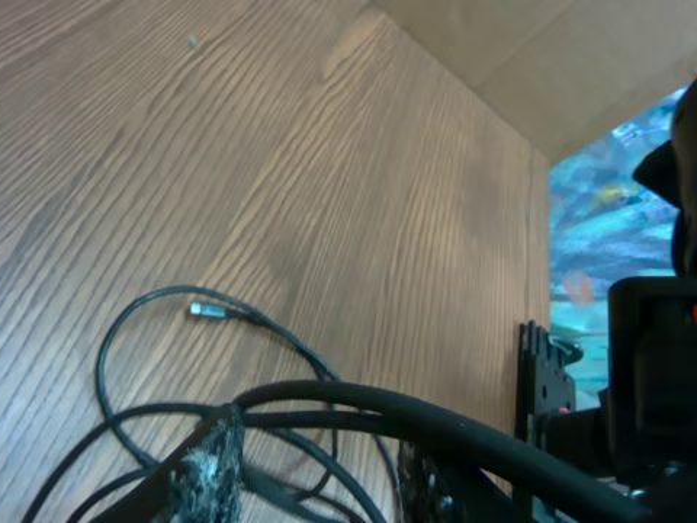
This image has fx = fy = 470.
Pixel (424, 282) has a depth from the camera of 53.2 centimeters.
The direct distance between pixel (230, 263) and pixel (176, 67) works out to 21.1 centimeters.
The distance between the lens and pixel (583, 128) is 82.8 centimeters.
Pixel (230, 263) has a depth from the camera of 39.5 centimeters.
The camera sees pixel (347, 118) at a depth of 57.7 centimeters.
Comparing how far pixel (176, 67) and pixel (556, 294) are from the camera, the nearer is pixel (176, 67).
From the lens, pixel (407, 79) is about 70.3 centimeters away.
